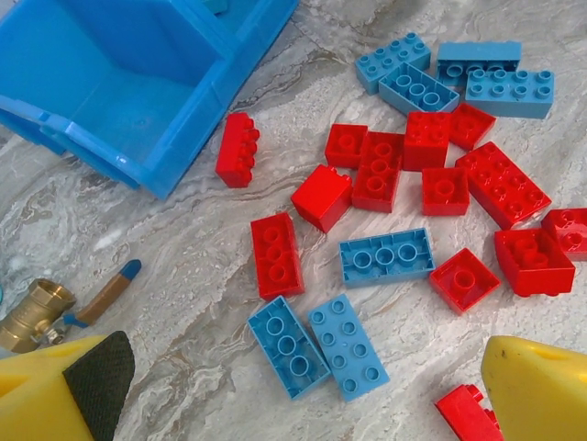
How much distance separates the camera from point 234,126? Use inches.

13.1 inches

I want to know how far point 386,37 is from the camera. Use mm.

374 millimeters

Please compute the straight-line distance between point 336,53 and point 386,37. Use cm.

5.4 centimeters

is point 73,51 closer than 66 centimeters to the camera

Yes

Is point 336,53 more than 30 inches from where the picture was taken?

No

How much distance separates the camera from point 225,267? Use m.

0.311 meters

